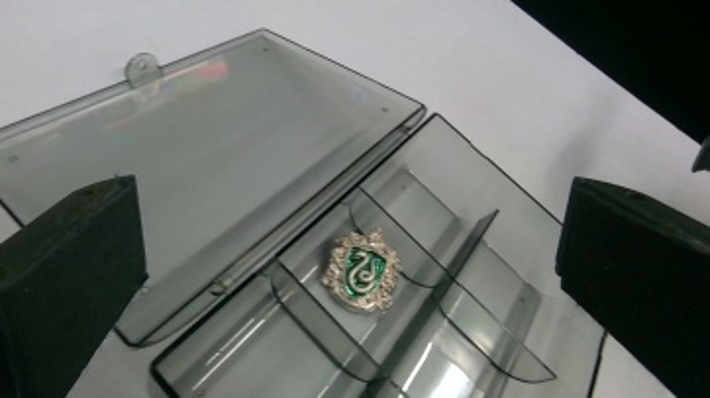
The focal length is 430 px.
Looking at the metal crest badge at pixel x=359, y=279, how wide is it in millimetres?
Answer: For the metal crest badge at pixel x=359, y=279, the width is 33 mm.
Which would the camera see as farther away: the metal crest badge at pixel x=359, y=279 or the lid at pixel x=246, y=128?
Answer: Of the metal crest badge at pixel x=359, y=279 and the lid at pixel x=246, y=128, the one farther from the camera is the lid.
